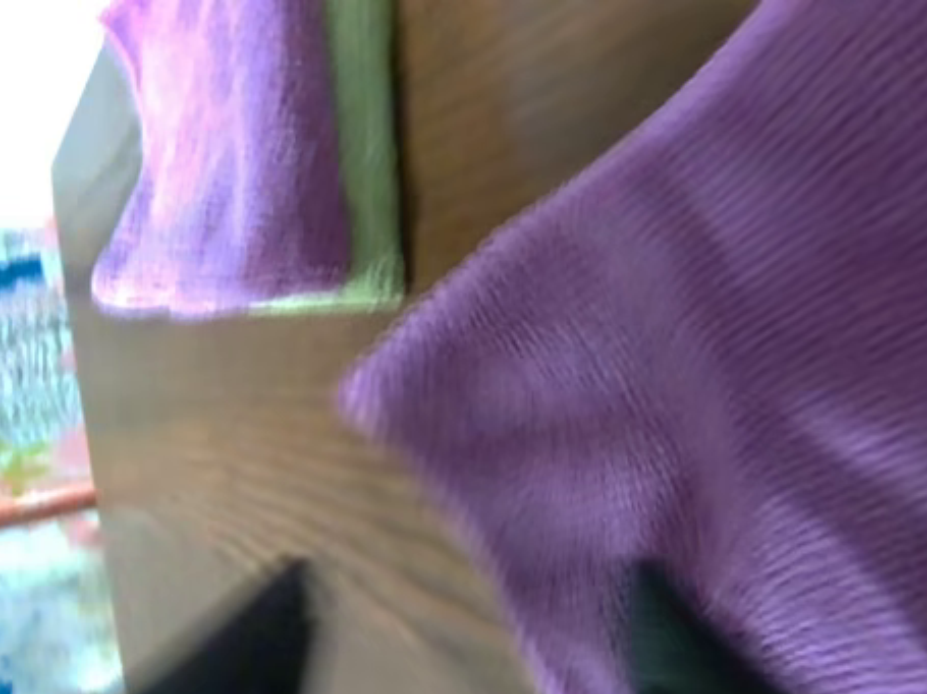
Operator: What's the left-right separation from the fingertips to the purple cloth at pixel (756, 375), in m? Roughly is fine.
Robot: 0.05 meters right
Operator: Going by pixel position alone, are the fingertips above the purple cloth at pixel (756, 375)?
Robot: No
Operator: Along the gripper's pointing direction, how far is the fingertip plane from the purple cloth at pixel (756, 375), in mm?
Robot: Approximately 28 millimeters
